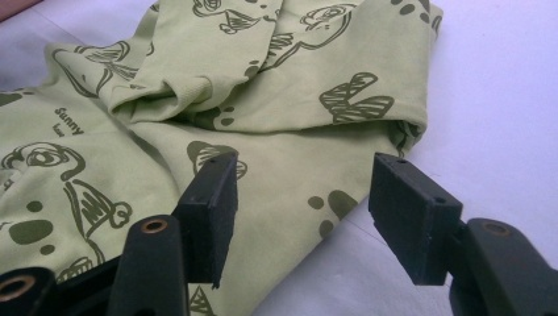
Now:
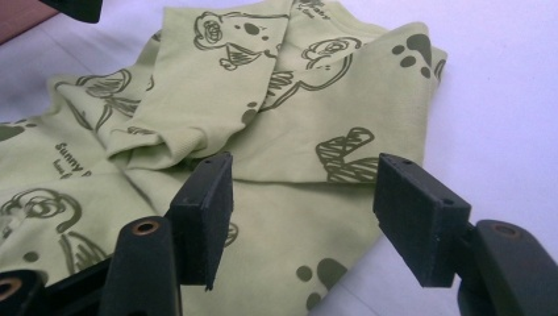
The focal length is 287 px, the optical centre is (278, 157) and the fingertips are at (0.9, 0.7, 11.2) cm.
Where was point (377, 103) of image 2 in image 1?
[378, 49]
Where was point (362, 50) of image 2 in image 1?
[360, 6]
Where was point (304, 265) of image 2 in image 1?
[315, 196]
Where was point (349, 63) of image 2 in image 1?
[348, 20]
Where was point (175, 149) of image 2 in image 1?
[181, 94]
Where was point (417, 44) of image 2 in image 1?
out of view
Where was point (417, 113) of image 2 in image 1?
[419, 54]
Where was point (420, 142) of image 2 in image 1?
[423, 80]
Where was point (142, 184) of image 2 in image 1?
[146, 135]
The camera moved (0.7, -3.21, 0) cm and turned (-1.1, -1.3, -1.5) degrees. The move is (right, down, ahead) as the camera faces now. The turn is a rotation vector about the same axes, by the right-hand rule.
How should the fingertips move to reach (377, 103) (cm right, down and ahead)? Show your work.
In image 1: (378, 49)
Lens distortion: small
With the camera's turn undone = (378, 49) rotated by (1.1, 1.3, 1.5) degrees = (389, 45)
Disparity in y = 45 - 103 = -58 px
Pixels from centre = 45 - 157 = -112 px
Depth = (focal length · move down - pixels from centre · move ahead) / disparity = (287 · (-3.21) - (-112) · 0) / (-58) = (-921.27 - 0) / (-58) = -921.27 / (-58) = 15.9 cm
Right of the camera = (x - centre x) · depth / focal length = (377 - 278) · 15.9 / 287 = 5.5 cm
Down from the camera = (y - centre y) · depth / focal length = (103 - 157) · 15.9 / 287 = -3.0 cm
From the fingertips = (right, down, depth) - fingertips = (5.5, -3.0, 15.9) - (0.9, 0.7, 11.2) = (4.6, -3.7, 4.7) cm
Would the fingertips close on that exact spot? no
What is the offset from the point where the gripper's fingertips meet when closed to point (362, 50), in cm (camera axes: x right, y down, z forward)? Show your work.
In image 1: (360, 6)
Lens distortion: small
With the camera's turn undone = (360, 6) rotated by (1.1, 1.3, 1.5) degrees = (372, 0)
Disparity in y = 0 - 50 = -50 px
Pixels from centre = 0 - 157 = -157 px
Depth = (focal length · move down - pixels from centre · move ahead) / disparity = (287 · (-3.21) - (-157) · 0) / (-50) = (-921.27 - 0) / (-50) = -921.27 / (-50) = 18.4 cm
Right of the camera = (x - centre x) · depth / focal length = (362 - 278) · 18.4 / 287 = 5.4 cm
Down from the camera = (y - centre y) · depth / focal length = (50 - 157) · 18.4 / 287 = -6.9 cm
From the fingertips = (right, down, depth) - fingertips = (5.4, -6.9, 18.4) - (0.9, 0.7, 11.2) = (4.5, -7.6, 7.2) cm
Would the fingertips close on that exact spot? no
